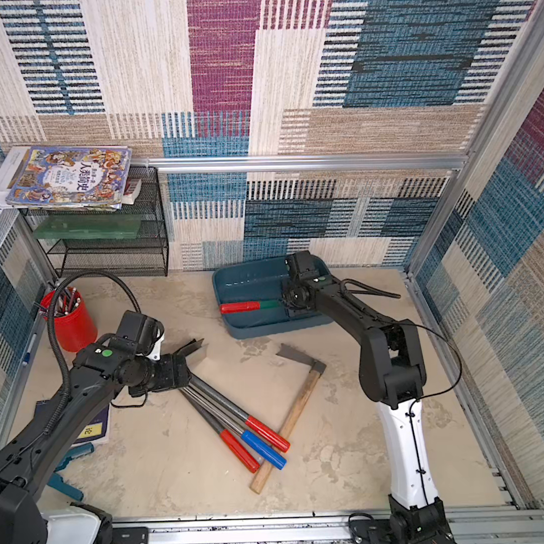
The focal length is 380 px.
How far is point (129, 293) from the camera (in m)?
0.73
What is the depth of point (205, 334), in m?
1.09
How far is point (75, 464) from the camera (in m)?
0.86
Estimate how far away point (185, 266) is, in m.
1.26
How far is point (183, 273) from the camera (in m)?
1.27
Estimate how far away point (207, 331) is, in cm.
108.7
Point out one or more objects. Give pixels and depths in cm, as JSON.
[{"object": "wooden handle dark hoe", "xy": [318, 368], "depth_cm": 98.5}, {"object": "chrome hoe blue grip", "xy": [263, 449], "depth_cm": 82.4}, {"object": "teal plastic clamp tool", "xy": [56, 480], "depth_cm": 82.0}, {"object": "green tray on shelf", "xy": [52, 226], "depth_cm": 101.0}, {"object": "black wire shelf rack", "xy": [73, 258], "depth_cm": 121.1}]
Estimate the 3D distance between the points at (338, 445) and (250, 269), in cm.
56.6
